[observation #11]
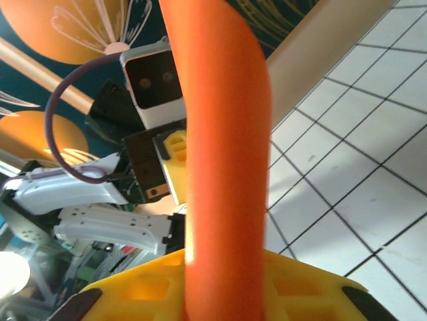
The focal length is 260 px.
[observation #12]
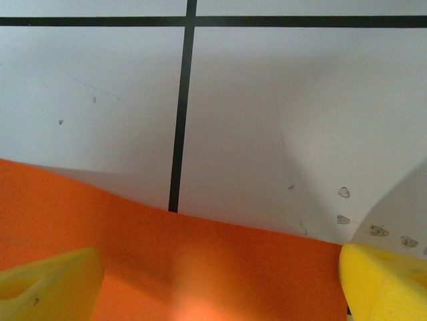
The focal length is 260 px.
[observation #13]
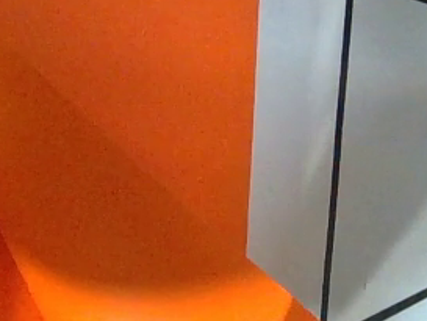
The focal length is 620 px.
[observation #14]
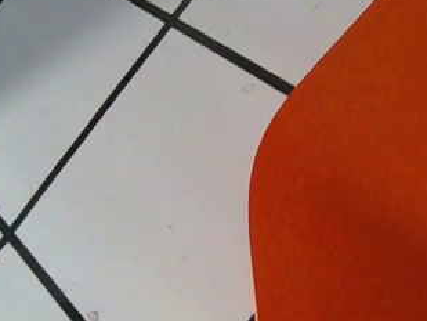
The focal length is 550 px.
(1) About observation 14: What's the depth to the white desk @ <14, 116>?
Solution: 232 mm
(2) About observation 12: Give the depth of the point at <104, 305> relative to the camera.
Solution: 114 mm
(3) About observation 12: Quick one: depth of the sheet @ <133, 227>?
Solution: 110 mm
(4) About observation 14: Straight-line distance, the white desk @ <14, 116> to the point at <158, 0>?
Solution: 76 mm
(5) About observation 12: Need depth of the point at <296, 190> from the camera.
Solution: 96 mm
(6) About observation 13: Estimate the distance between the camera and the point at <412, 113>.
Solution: 208 mm
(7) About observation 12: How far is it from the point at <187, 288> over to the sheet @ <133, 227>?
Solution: 33 mm
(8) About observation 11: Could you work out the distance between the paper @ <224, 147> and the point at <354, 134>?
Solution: 505 mm
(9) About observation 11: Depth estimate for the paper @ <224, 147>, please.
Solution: 50 mm
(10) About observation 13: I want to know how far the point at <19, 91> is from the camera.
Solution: 76 mm
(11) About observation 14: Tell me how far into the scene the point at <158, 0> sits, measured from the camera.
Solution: 217 mm
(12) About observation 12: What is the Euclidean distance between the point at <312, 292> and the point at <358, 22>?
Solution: 96 mm
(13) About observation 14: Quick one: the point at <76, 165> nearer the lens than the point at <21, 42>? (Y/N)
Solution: Y
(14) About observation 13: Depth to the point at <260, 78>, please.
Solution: 141 mm
